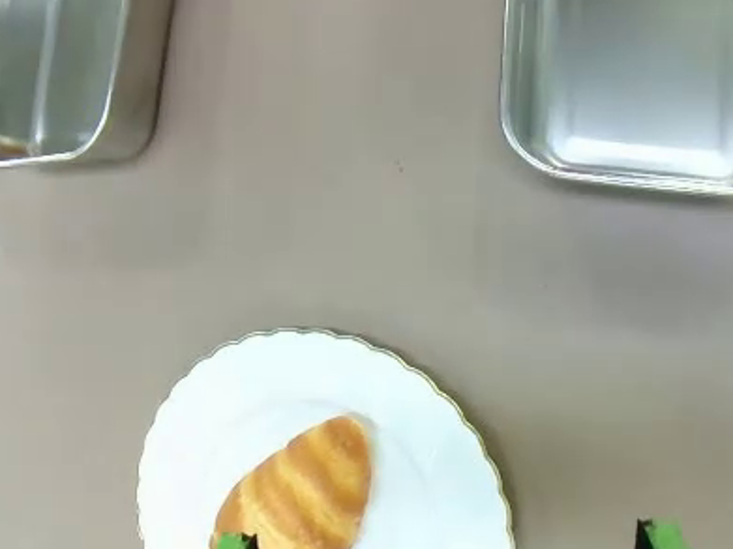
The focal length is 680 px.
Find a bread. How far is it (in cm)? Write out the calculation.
Position in the image: (302, 499)
Endpoints: (250, 472), (354, 539)
Size in pixels = √((354 − 250)² + (539 − 472)²) = 124 px
Real size ≈ 6.4 cm
Distance = focal length × real size / size in pixels = 680 × 6.4 / 124 = 35.1 cm
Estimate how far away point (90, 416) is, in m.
0.403
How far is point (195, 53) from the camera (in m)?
0.363
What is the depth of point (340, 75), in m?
0.341
